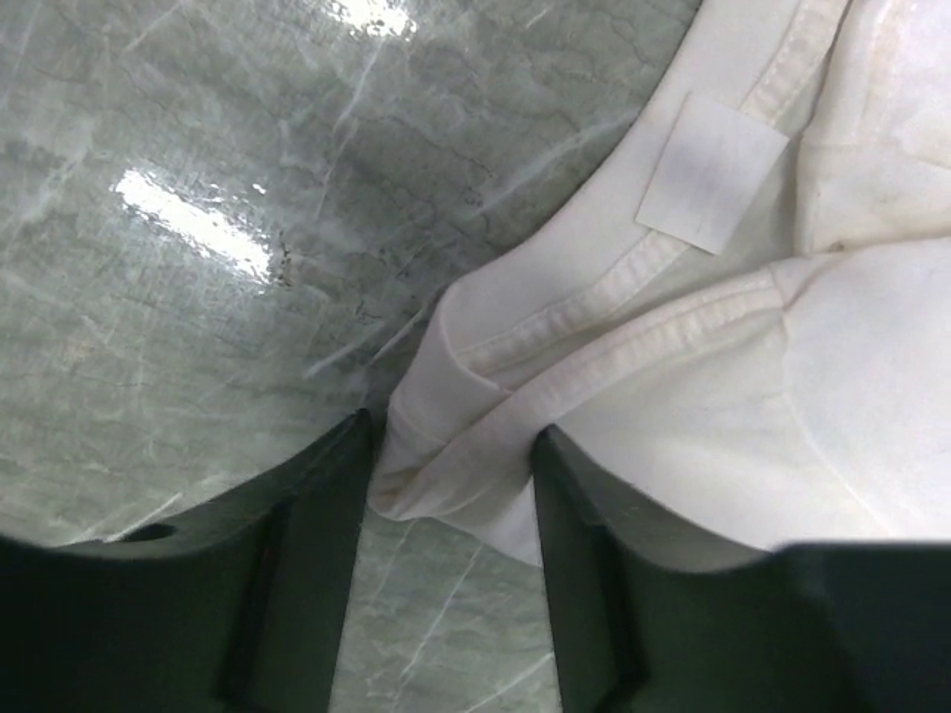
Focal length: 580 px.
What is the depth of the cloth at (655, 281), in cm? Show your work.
Real size ≈ 12.3 cm
Edges: (459, 281), (941, 281)
Size in the image = 941 − 459 = 482 px
Distance from the camera = focal length × real size / size in the image = 580 × 12.3 / 482 = 14.8 cm
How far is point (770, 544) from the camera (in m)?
0.176
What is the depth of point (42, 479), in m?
0.146
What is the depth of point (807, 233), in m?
0.138
